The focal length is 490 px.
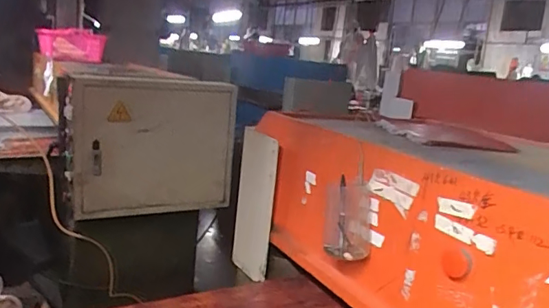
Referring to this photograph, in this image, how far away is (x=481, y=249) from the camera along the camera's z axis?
0.607 m

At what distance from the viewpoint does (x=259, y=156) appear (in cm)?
111.7

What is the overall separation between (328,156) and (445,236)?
0.316m

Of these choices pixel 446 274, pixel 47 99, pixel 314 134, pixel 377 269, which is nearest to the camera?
pixel 446 274

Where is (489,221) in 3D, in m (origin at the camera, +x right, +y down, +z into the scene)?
(0.261, 0.081, 0.594)

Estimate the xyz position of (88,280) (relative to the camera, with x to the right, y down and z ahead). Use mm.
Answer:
(-720, 491, 1895)

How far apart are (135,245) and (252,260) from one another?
1.020m

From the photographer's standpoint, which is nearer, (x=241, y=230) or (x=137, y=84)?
(x=241, y=230)

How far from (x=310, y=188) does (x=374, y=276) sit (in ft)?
0.764

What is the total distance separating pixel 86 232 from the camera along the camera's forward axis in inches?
75.61

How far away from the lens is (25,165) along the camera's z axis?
203.7 cm

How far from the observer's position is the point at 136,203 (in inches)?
70.25

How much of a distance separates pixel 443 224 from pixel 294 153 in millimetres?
435

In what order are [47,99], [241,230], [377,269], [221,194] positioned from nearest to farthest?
[377,269] → [241,230] → [221,194] → [47,99]

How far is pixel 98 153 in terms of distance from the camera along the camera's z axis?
1722 mm

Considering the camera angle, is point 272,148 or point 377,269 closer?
point 377,269

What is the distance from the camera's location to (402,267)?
0.723 metres

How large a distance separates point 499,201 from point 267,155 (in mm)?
569

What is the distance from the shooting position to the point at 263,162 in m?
1.106

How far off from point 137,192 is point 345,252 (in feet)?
3.876

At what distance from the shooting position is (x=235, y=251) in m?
1.196

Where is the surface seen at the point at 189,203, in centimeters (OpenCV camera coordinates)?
(-34.3, 19.9, 197.7)

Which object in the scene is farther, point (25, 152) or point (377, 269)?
point (25, 152)
